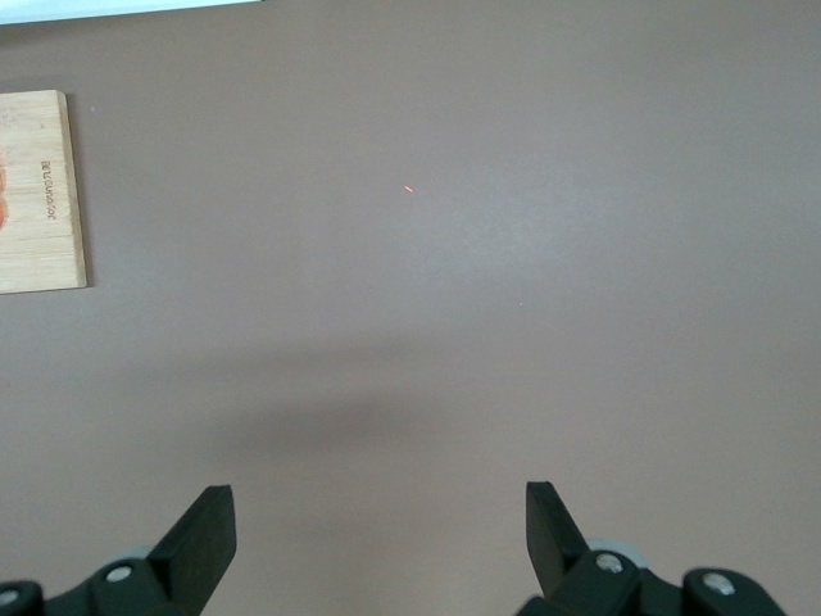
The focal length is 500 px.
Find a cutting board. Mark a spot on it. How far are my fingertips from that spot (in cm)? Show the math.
Where the fingertips would meet: pixel (380, 490), depth ≈ 16.4 cm
Cutting board: pixel (41, 240), depth ≈ 60.2 cm
Ahead = object depth - fingertip depth = 60.2 - 16.4 = 43.8 cm
Right of the fingertips ≈ -44.4 cm
Down from the fingertips ≈ -14.5 cm
Distance = √(ahead² + right² + down²) = √(43.8² + (-44.4)² + (-14.5)²) = 64.0 cm
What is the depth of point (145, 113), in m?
0.60
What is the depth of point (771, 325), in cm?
60.1
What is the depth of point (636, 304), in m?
0.60
